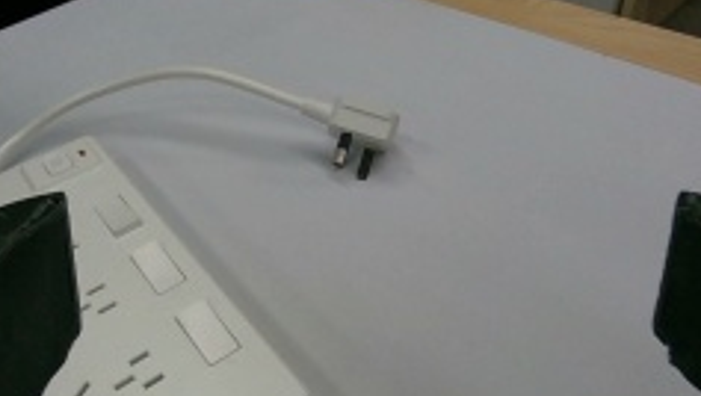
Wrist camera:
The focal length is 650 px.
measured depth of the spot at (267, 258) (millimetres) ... 309
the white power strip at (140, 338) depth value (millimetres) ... 247
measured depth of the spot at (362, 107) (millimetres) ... 336
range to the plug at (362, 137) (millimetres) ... 339
